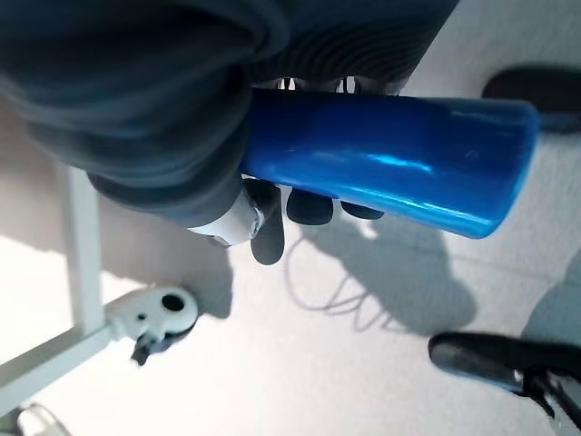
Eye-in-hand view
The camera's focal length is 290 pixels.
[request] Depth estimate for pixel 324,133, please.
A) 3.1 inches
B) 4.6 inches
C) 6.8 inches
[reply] A
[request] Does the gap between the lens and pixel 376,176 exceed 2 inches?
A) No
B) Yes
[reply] B
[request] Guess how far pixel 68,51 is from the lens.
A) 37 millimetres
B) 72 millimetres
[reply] A
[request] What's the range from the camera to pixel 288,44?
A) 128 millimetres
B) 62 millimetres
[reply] B
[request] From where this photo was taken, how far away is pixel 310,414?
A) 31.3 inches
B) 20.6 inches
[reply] B
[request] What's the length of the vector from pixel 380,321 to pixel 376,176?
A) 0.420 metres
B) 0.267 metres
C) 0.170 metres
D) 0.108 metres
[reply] A
